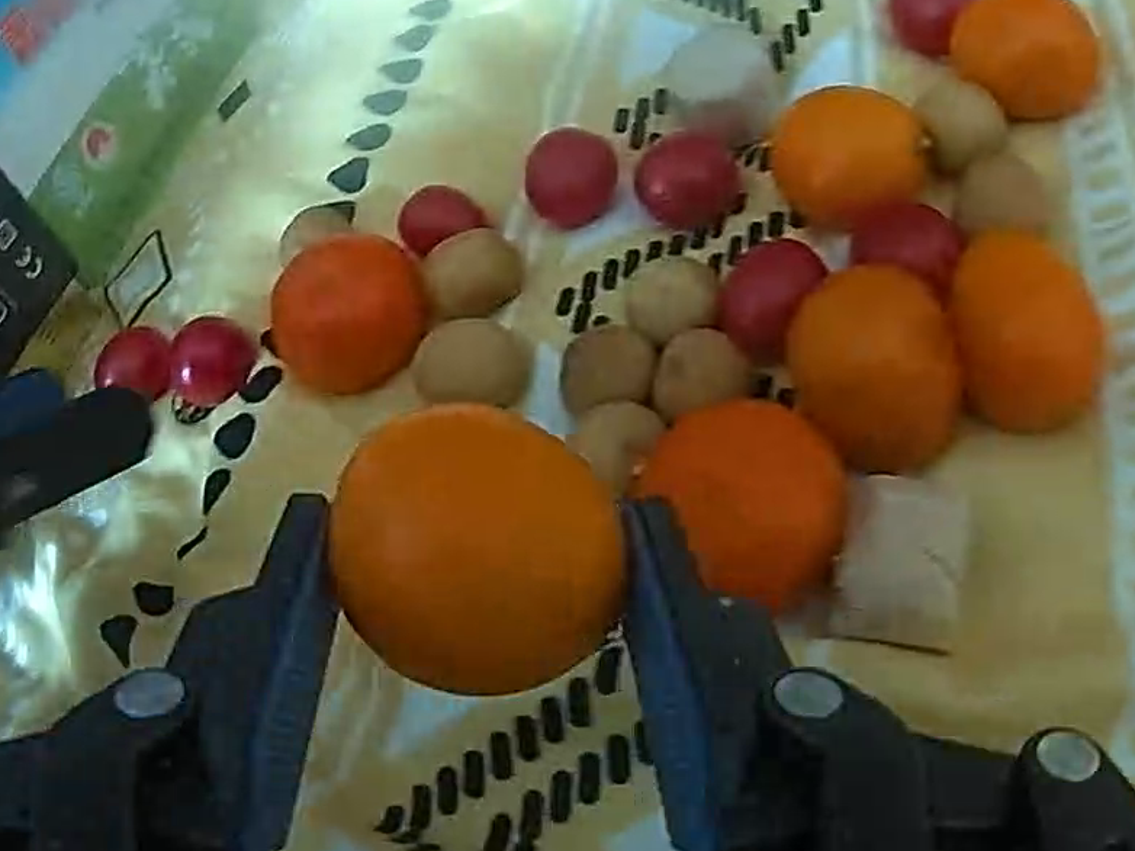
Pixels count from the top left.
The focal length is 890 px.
Estimate the distance between the camera and the orange at (475, 545). Report lengths in mm. Leave out the unit. -> 100
Distance of the orange at (475, 545) relative to the red fruit at (765, 289) in mm? Leave out the unit. -> 114
What is the distance between the camera and the red fruit at (765, 289) in mm? Leave out the unit. -> 188
Would the orange at (475, 545) make it through a 50 mm-wide passage? (yes/no) -> yes
